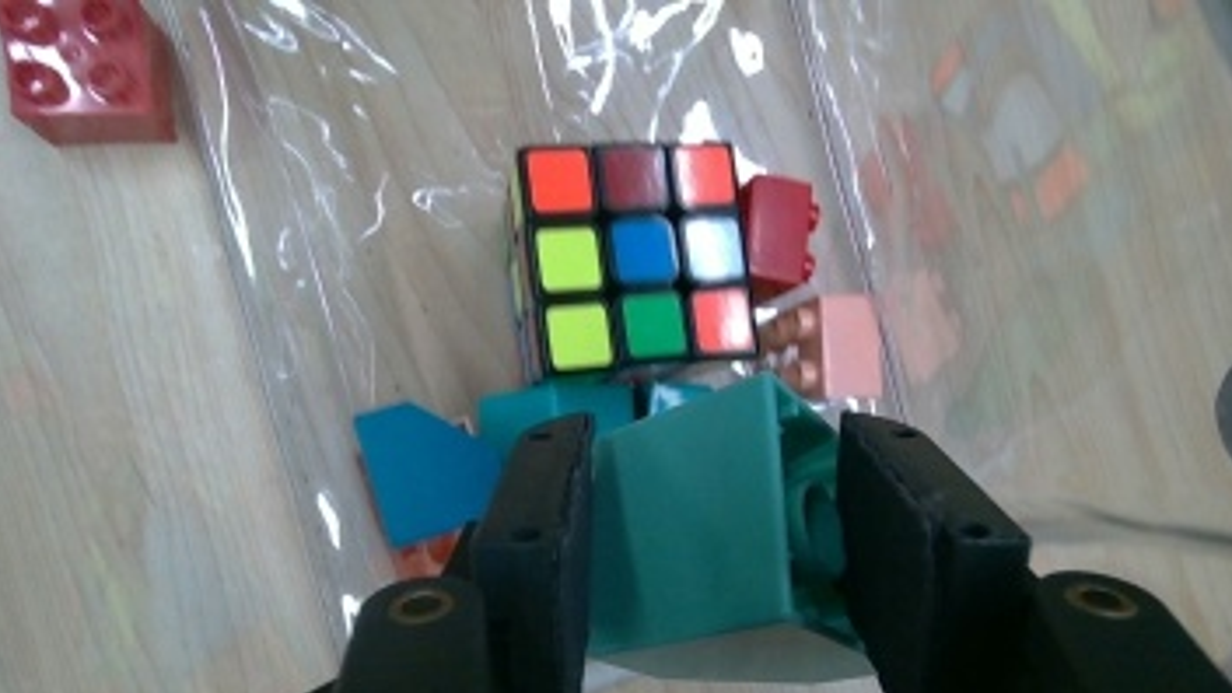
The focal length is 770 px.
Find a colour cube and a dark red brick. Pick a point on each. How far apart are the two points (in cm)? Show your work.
Colour cube: at (628, 264), depth ≈ 18.4 cm
Dark red brick: at (785, 236), depth ≈ 22.2 cm
Difference across the image ≈ 4.7 cm
Depth difference = 22.2 - 18.4 = 3.8 cm
Straight-line distance = √(difference across the image² + depth difference²) = √(4.7² + 3.8²) = 6.0 cm
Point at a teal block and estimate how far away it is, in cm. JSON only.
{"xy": [701, 526], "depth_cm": 9.3}
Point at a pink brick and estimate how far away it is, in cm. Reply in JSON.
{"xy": [841, 344], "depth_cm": 22.9}
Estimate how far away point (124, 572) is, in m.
0.206
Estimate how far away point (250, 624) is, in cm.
21.3
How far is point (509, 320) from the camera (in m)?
0.234
